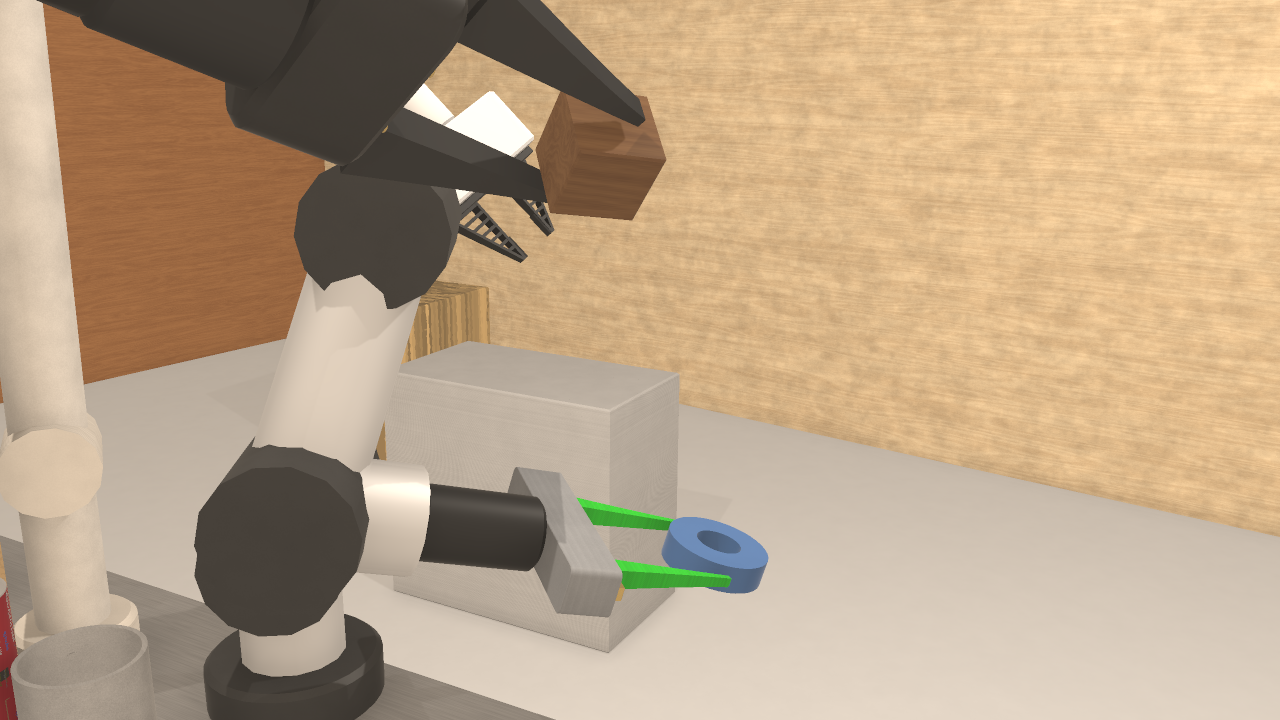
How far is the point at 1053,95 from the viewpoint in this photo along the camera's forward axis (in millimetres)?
3084

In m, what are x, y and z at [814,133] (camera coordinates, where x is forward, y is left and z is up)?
(3.540, -0.570, 0.740)

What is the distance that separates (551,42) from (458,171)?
0.266 feet

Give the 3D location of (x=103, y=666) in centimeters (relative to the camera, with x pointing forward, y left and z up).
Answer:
(65.6, 32.5, -18.6)

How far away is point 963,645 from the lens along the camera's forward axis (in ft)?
7.870

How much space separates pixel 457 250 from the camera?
461.7cm

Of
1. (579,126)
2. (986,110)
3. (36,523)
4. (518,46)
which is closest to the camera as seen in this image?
(518,46)

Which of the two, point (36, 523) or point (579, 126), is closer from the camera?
point (579, 126)

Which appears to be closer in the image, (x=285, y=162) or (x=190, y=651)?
(x=190, y=651)

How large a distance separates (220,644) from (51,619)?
0.121m

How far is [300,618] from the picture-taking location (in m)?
0.679

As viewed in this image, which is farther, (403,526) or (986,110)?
(986,110)

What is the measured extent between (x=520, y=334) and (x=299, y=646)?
12.539ft

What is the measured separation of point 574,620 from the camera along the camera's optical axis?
93.32 inches

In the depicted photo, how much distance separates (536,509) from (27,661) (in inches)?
11.93

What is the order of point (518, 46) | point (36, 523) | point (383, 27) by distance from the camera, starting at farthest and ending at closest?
point (36, 523)
point (518, 46)
point (383, 27)

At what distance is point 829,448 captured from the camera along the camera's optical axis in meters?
3.630

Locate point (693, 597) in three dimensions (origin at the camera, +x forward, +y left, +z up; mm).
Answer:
(2602, -128, -570)

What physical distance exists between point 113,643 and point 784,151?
3190 millimetres

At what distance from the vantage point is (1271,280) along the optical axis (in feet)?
9.388

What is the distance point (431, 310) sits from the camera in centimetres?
326.4

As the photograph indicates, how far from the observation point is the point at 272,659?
2.298ft

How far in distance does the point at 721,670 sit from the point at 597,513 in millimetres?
1648
